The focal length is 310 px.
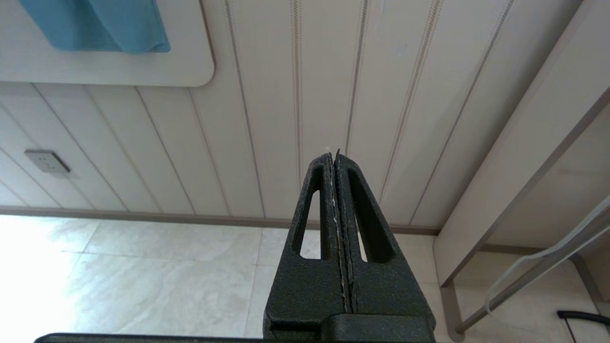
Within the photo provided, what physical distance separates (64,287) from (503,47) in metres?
1.330

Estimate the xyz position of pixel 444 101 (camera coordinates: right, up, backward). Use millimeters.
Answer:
(263, 139, -582)

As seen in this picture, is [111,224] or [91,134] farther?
[111,224]

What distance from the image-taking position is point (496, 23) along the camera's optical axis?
466mm

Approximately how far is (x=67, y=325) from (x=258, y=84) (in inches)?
36.91

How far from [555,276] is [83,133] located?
144.8 centimetres

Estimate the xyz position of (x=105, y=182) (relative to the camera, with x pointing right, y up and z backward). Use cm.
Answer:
(-59.1, -2.1, -91.3)

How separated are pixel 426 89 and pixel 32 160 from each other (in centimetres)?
103.0

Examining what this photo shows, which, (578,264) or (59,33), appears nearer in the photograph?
(59,33)

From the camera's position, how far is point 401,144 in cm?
68.0

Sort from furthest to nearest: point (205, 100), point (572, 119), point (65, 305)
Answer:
1. point (65, 305)
2. point (205, 100)
3. point (572, 119)

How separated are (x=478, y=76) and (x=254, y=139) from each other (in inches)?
18.23

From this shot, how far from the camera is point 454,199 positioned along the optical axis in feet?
2.746

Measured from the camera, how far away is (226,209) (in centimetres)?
98.5

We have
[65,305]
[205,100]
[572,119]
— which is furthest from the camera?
[65,305]

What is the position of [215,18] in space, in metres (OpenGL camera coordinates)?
(-0.144, 0.251, -0.495)

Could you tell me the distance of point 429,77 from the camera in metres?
0.546

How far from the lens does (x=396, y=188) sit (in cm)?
81.6

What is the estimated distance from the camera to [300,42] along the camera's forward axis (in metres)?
0.516

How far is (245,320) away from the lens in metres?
0.903

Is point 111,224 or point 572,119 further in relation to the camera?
point 111,224

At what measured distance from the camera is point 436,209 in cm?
88.3

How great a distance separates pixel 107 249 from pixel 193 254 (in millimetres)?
314
